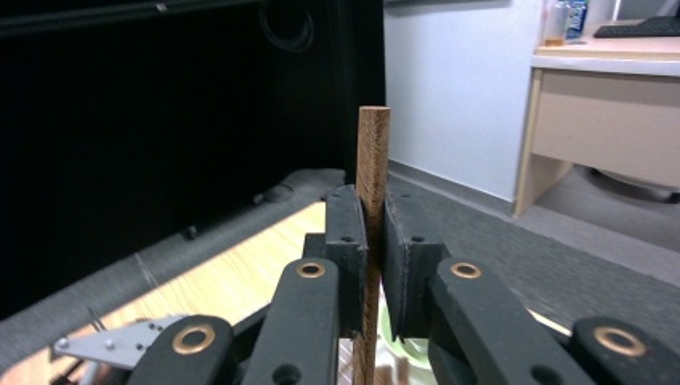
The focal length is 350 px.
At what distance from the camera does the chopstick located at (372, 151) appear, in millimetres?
That's 94 mm.

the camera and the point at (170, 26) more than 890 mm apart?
yes

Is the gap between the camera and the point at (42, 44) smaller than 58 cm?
no

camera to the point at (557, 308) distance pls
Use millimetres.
It's 1141 mm away.

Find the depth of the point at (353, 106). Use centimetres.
163.1 cm or so.

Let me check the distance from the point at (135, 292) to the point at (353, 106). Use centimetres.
Looks like 121.4 cm.

